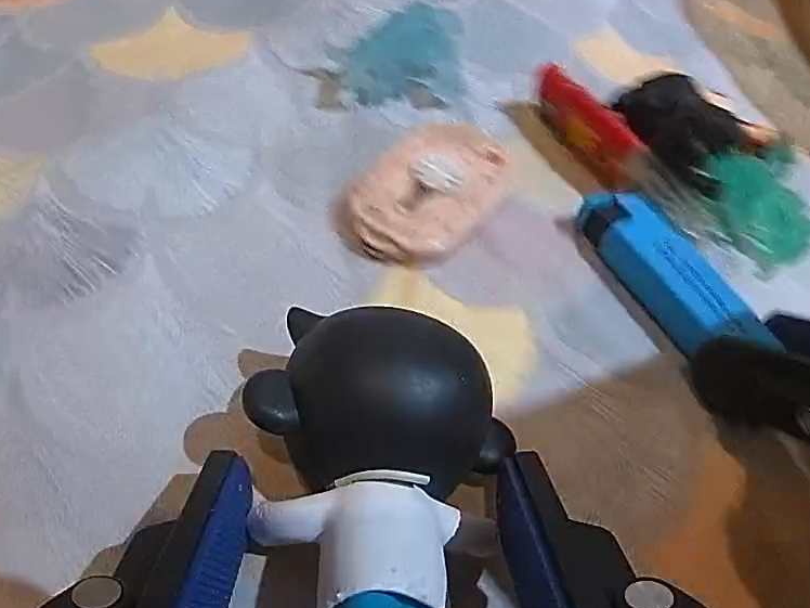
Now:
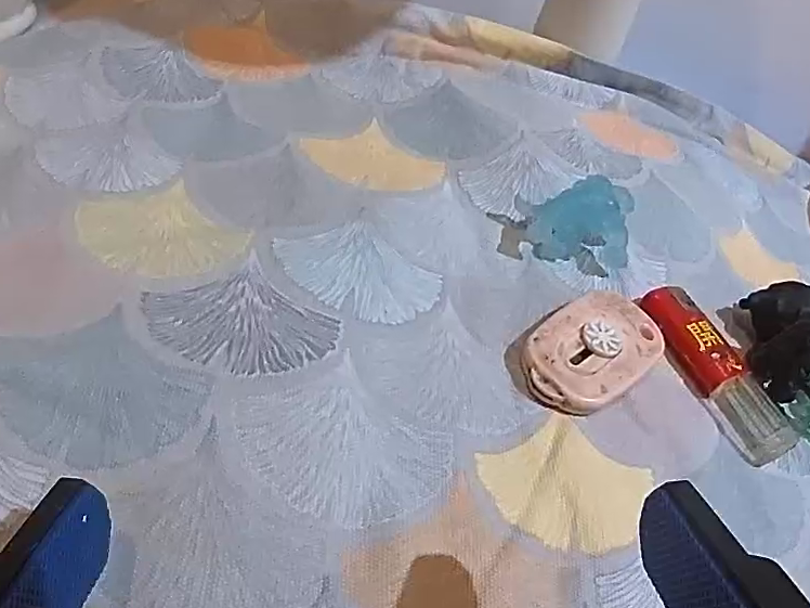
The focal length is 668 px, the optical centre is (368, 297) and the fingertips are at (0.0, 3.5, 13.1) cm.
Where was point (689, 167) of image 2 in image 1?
out of view
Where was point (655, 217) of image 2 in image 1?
[496, 34]
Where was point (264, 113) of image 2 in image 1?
[55, 33]
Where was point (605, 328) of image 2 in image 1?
[439, 162]
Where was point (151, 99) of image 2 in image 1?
out of view
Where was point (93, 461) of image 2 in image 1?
out of view
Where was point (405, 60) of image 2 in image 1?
out of view
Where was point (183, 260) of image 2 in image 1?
out of view
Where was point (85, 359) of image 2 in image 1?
out of view
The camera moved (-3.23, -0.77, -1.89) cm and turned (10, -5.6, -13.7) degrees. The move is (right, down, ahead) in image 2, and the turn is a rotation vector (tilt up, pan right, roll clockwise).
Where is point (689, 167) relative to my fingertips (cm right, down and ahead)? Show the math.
In image 1: out of view, so can't triangulate
Estimated depth ≈ 30.0 cm
Right of the camera ≈ 15.9 cm
Down from the camera ≈ -6.4 cm
From the fingertips = (right, down, depth) - fingertips = (15.9, -6.4, 30.0) - (0.0, 3.5, 13.1) = (15.9, -9.9, 16.9) cm
Between the fingers? no
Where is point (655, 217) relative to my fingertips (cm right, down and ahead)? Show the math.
In image 1: (496, 34)
Lens distortion: too large to triangulate
Estimated depth ≈ 26.6 cm
Right of the camera ≈ 12.3 cm
Down from the camera ≈ -3.4 cm
From the fingertips = (right, down, depth) - fingertips = (12.3, -3.4, 26.6) - (0.0, 3.5, 13.1) = (12.3, -6.9, 13.5) cm
Between the fingers? no
